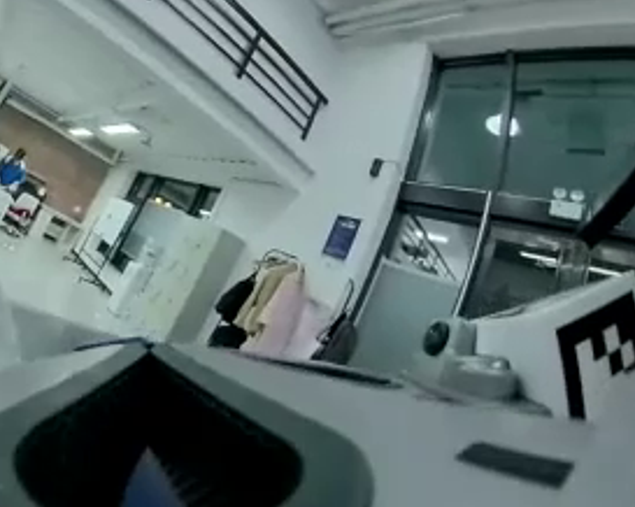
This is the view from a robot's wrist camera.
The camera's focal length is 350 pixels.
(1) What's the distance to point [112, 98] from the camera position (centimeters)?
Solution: Depth: 360.1 cm.
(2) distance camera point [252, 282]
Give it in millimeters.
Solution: About 3463 mm.
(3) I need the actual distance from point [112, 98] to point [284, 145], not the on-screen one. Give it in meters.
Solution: It's about 2.323 m.
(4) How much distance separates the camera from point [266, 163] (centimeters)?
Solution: I'd estimate 371.3 cm.
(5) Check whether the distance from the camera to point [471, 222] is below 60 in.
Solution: no
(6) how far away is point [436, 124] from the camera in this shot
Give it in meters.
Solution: The depth is 4.027 m.
